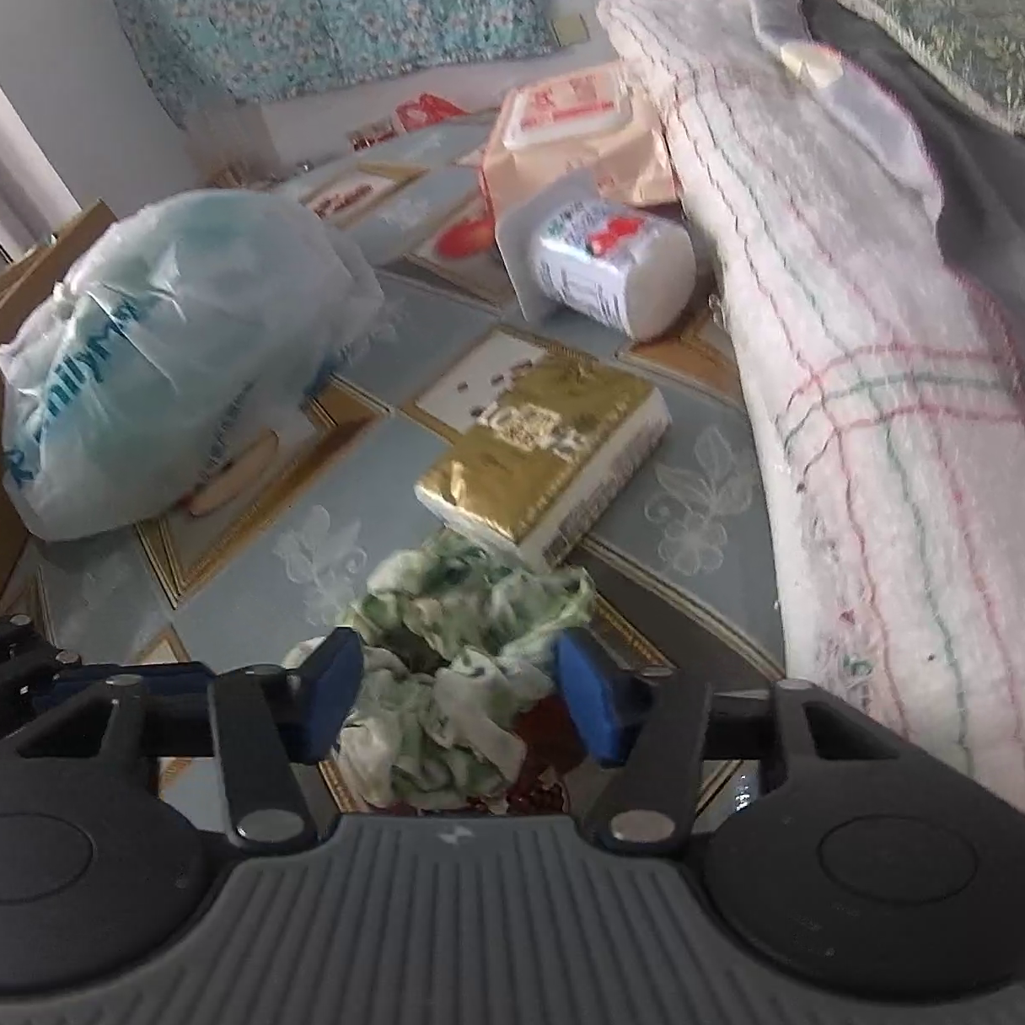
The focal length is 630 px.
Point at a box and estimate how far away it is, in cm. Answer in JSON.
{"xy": [557, 445], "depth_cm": 19.5}
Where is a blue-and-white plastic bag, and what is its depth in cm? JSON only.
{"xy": [211, 312], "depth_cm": 27.9}
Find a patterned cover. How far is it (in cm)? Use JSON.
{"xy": [201, 38], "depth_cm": 141.6}
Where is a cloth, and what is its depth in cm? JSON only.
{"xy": [469, 625], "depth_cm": 14.8}
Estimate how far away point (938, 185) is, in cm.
17.2
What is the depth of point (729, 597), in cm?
17.2
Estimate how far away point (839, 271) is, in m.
0.167
